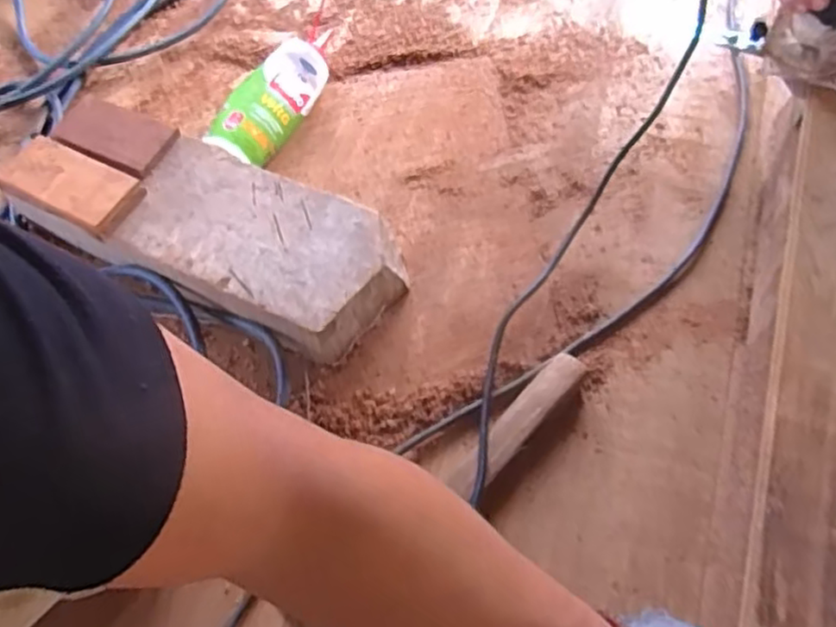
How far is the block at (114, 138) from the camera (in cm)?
71.6
